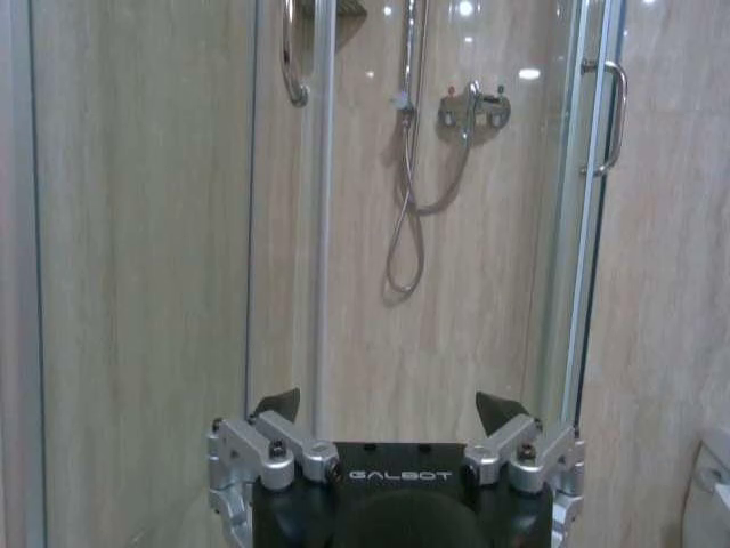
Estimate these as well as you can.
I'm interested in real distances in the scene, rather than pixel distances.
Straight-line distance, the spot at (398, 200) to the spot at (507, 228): 340 mm.
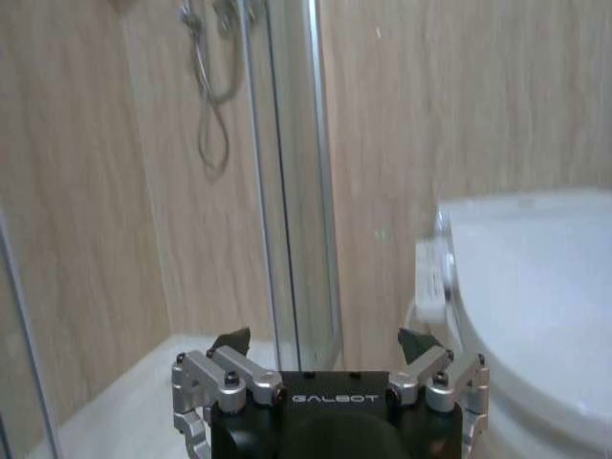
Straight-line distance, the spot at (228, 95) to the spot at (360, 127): 543 mm.
